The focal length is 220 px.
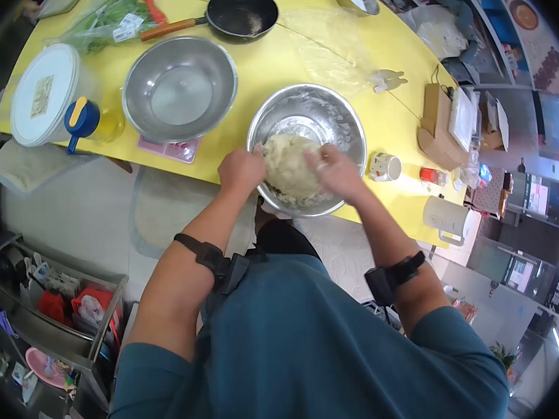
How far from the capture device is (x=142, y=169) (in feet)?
1.930

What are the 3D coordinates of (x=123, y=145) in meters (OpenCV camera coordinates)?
(-0.372, -0.153, 0.396)

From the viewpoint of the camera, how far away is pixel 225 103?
38.2cm

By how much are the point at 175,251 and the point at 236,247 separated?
0.264m

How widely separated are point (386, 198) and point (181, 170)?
2.377ft

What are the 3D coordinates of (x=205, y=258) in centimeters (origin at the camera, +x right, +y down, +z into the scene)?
(-10.5, 7.0, 28.6)

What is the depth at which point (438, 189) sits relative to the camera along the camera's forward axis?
2.900ft

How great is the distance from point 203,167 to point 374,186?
0.611 meters

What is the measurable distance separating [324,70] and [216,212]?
51.1 centimetres

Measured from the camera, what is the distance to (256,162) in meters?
0.403

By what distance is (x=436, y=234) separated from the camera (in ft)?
3.153

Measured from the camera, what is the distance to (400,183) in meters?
0.777

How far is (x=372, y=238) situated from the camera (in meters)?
0.356

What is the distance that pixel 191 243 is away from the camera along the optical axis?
0.295 meters

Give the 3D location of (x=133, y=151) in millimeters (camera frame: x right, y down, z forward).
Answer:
(-350, -139, 415)

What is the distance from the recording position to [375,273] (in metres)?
0.317

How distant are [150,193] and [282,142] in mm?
399
